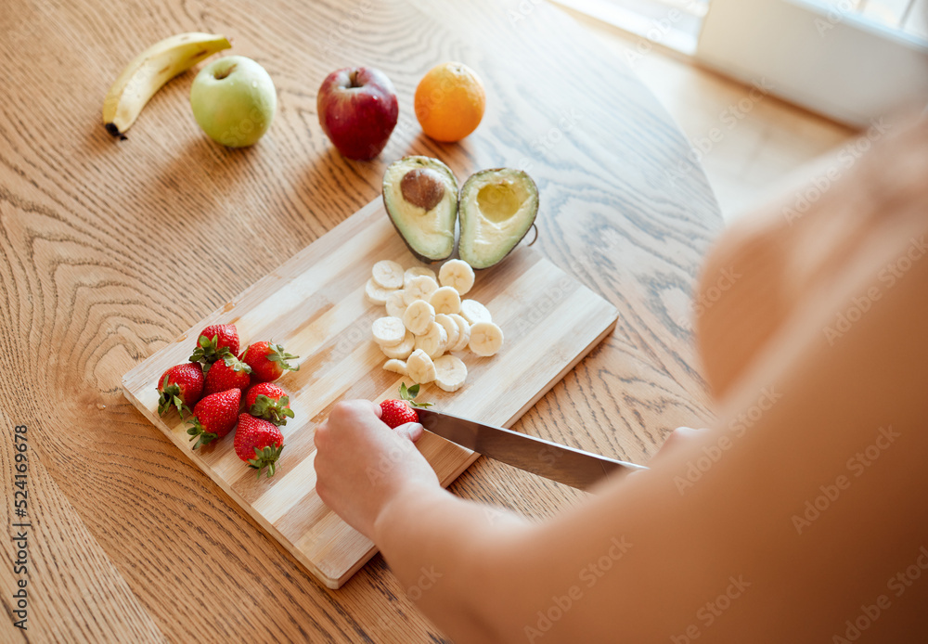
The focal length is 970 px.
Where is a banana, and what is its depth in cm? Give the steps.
Pixel: (154, 75)
Edges: (103, 117), (217, 33)
Apparent size = √((217 − 103)² + (117 − 33)²) = 142 px
Physical size ≈ 13.6 cm
Distance from the camera = focal length × physical size ÷ apparent size = 970 × 13.6 ÷ 142 = 92.9 cm
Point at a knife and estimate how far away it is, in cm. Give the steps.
Pixel: (525, 451)
Edges: (419, 419), (646, 468)
Apparent size = √((646 − 419)² + (468 − 419)²) = 232 px
Physical size ≈ 17.1 cm
Distance from the camera = focal length × physical size ÷ apparent size = 970 × 17.1 ÷ 232 = 71.5 cm
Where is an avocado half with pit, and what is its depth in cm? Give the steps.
Pixel: (422, 205)
Edges: (409, 157), (438, 261)
Apparent size = √((438 − 409)² + (261 − 157)²) = 108 px
Physical size ≈ 9.2 cm
Distance from the camera = focal length × physical size ÷ apparent size = 970 × 9.2 ÷ 108 = 82.6 cm
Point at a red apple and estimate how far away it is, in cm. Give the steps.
Pixel: (357, 110)
Edges: (352, 67), (364, 160)
Apparent size = √((364 − 352)² + (160 − 67)²) = 94 px
Physical size ≈ 8.5 cm
Distance from the camera = focal length × physical size ÷ apparent size = 970 × 8.5 ÷ 94 = 87.7 cm
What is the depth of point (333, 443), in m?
0.691
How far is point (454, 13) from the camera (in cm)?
102.9
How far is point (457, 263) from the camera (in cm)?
81.1
